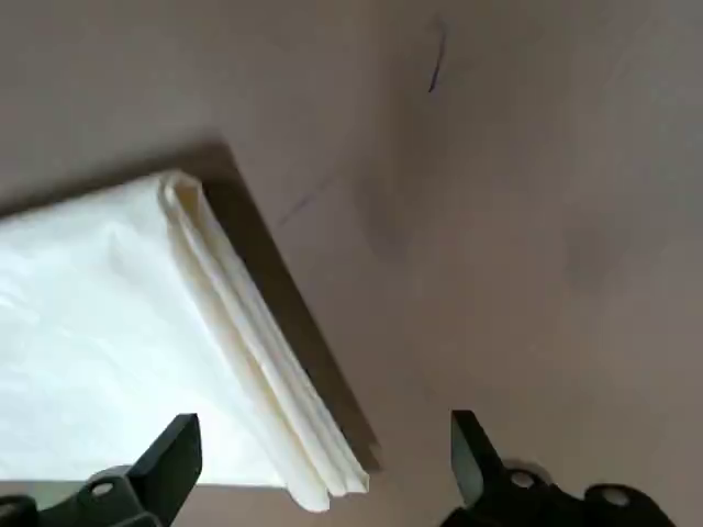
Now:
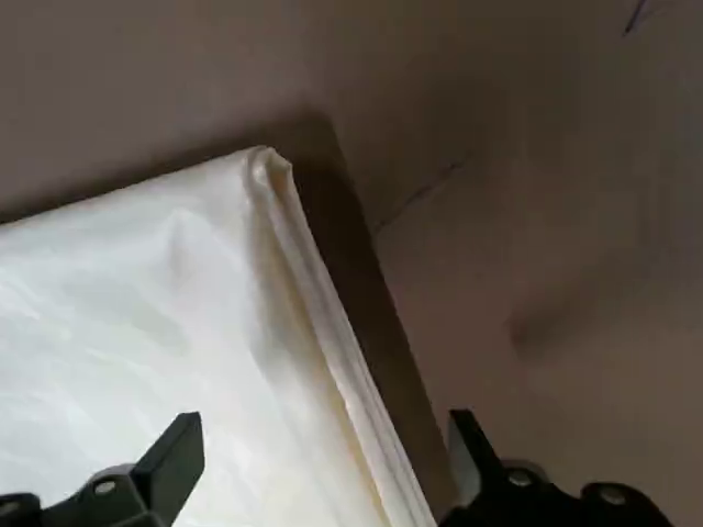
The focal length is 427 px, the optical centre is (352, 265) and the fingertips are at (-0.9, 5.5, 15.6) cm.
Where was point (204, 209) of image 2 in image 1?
[130, 221]
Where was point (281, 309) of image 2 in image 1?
[200, 298]
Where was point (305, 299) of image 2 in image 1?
[219, 290]
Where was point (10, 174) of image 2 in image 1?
out of view
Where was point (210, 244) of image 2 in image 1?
[138, 249]
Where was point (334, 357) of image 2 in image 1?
[248, 331]
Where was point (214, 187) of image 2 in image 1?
[135, 204]
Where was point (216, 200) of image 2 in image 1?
[138, 215]
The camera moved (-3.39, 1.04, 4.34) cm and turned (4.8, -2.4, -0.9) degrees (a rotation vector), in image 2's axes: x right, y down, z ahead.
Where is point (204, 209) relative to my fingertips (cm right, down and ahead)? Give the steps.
Match in image 1: (130, 221)
Lens distortion: too large to triangulate
Estimated depth ≈ 14.2 cm
Right of the camera = (x - centre x) * depth / focal length = (204 - 352) * 14.2 / 427 = -4.9 cm
Down from the camera = (y - centre y) * depth / focal length = (209 - 265) * 14.2 / 427 = -1.9 cm
Offset = (right, down, depth) - fingertips = (-4.9, -1.9, 14.2) - (-0.9, 5.5, 15.6) = (-4.0, -7.4, -1.4) cm
Between the fingers? no
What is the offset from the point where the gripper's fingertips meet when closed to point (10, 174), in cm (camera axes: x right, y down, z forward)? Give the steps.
Match in image 1: out of view, so can't triangulate
Estimated depth ≈ 16.5 cm
Right of the camera ≈ -13.4 cm
Down from the camera ≈ -3.6 cm
Offset = (right, down, depth) - fingertips = (-13.4, -3.6, 16.5) - (-0.9, 5.5, 15.6) = (-12.5, -9.1, 0.9) cm
Between the fingers? no
